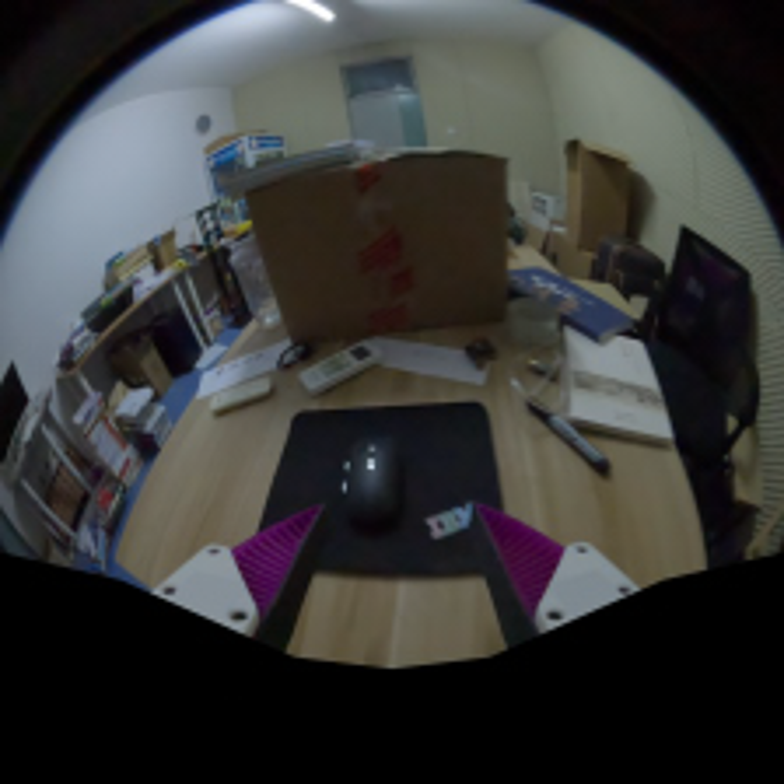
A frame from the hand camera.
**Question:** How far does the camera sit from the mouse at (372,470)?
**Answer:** Roughly 29.4 cm.

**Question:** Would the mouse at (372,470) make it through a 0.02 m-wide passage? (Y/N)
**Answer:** N

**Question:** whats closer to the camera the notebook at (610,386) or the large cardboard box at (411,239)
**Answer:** Should be the notebook.

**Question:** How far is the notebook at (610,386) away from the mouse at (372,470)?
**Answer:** Close to 34.7 cm.

